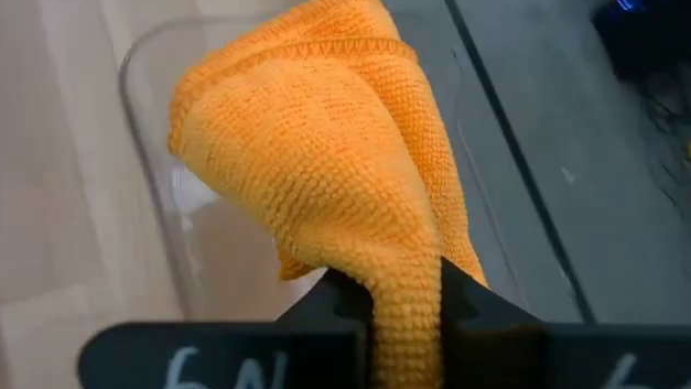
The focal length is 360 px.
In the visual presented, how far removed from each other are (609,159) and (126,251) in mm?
1551

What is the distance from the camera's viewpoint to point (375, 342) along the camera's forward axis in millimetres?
69

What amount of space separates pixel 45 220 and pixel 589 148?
149.1cm

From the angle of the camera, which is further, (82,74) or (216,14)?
(216,14)

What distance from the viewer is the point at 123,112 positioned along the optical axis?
21.7cm

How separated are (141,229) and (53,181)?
5.3 cm

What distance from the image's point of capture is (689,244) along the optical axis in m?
1.383

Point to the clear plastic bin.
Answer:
(155, 73)

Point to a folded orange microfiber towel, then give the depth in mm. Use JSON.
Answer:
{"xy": [321, 139], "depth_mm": 86}

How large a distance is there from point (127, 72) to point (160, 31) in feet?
0.127

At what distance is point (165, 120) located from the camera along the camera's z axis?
22.7 cm

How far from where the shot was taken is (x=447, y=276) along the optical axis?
0.077 m

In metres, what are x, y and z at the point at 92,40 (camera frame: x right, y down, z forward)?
(-0.159, -0.097, 0.220)

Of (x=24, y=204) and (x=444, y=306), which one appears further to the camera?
(x=24, y=204)

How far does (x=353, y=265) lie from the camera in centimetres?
7.7

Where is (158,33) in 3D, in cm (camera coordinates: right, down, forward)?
(-12.7, -10.9, 23.8)

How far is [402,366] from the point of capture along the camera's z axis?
2.70 inches

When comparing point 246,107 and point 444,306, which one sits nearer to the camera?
point 444,306

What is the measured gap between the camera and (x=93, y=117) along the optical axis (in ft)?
0.688
